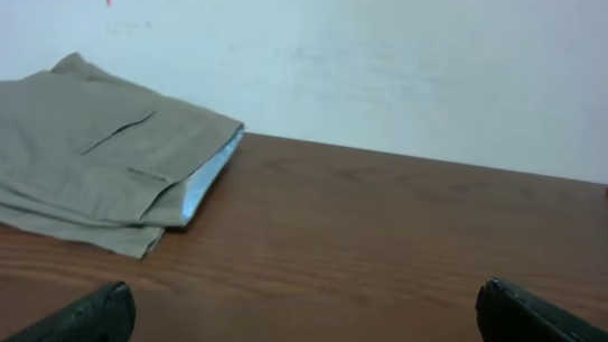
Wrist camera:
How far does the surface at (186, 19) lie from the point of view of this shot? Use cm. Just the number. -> 51.5
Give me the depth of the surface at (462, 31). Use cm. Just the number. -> 56.1
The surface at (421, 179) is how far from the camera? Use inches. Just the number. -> 23.2
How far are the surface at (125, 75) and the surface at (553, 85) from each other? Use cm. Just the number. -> 70.4
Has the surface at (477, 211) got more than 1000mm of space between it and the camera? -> No
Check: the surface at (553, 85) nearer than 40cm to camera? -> No
